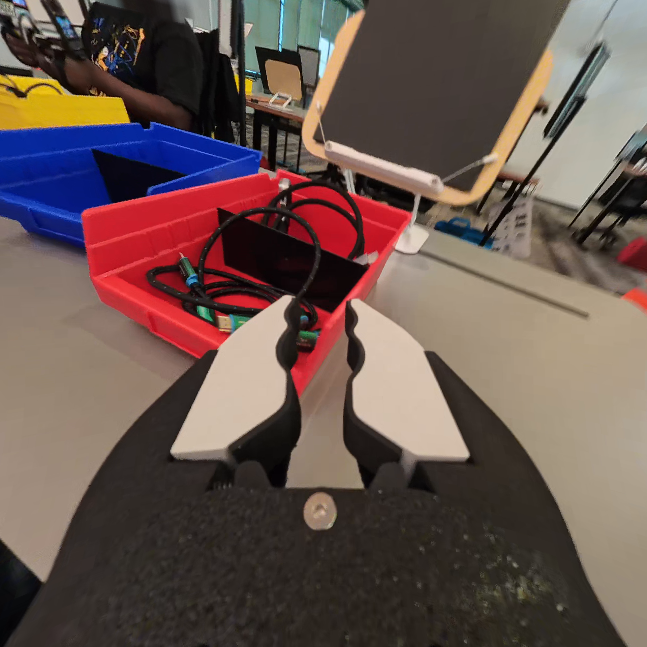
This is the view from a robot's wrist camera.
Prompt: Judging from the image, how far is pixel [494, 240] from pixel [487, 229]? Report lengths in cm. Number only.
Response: 16.6

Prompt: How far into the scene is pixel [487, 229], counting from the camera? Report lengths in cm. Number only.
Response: 224.5

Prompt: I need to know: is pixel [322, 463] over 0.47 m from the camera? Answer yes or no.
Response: no

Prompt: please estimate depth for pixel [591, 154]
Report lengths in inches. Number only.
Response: 183.9

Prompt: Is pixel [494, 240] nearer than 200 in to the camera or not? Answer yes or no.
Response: yes

